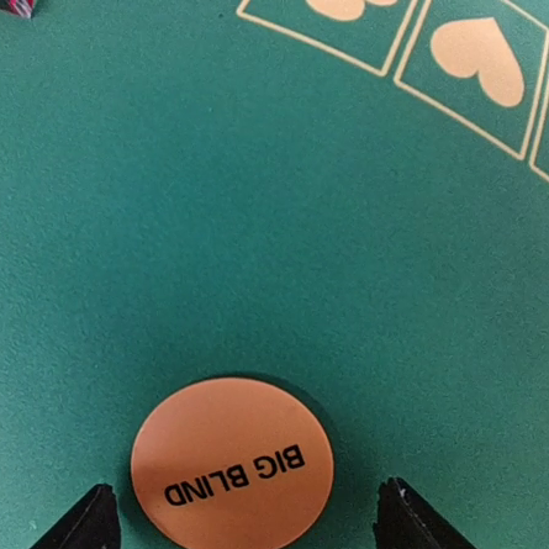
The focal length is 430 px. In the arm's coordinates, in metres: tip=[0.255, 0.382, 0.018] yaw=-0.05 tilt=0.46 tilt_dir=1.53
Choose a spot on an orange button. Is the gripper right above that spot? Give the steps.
Orange button: at (235, 465)
Spot straight below the gripper: (250, 507)
Offset right in the image ≈ -0.004 m
Offset up in the image ≈ 0.012 m
Image right, in the arm's axes = (cos(yaw), sin(yaw)) = (cos(-0.05), sin(-0.05)) = (0.999, -0.050)
Image up, in the arm's axes = (-sin(yaw), cos(yaw)) = (0.050, 0.999)
Move = offset right * image right + offset up * image up = -0.004 * (0.999, -0.050) + 0.012 * (0.050, 0.999) = (-0.003, 0.012) m
Target = tip + move = (0.255, 0.382) + (-0.003, 0.012) = (0.252, 0.394) m
Distance to move = sqrt((-0.003)^2 + 0.012^2) = 0.012 m
Lined up (within 0.02 m)? 0.012 < 0.02, so yes
